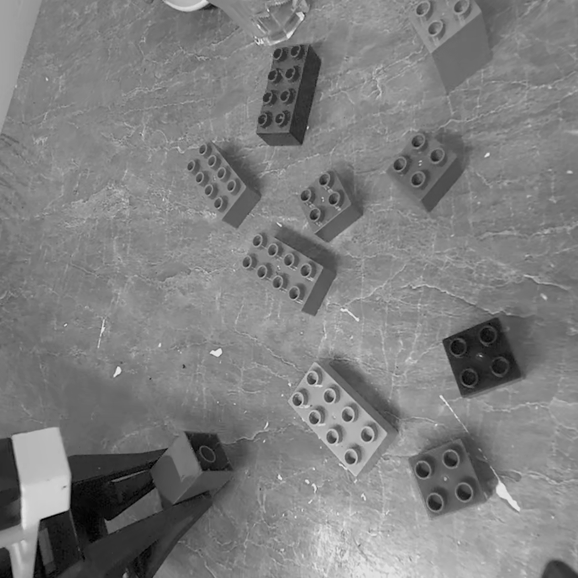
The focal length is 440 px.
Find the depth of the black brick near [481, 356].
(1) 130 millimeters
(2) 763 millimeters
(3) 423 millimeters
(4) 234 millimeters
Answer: (4)
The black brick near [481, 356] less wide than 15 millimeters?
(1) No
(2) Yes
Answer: (1)
